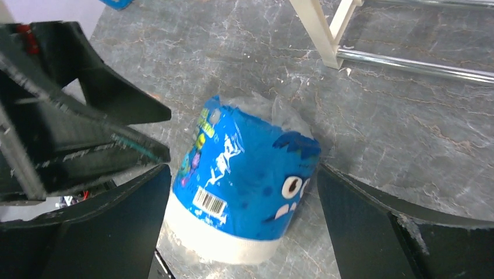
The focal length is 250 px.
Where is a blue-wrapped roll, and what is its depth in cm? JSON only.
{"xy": [244, 175], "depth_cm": 18.1}
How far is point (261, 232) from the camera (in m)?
0.192
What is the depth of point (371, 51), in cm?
24.5
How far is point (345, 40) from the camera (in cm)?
26.0
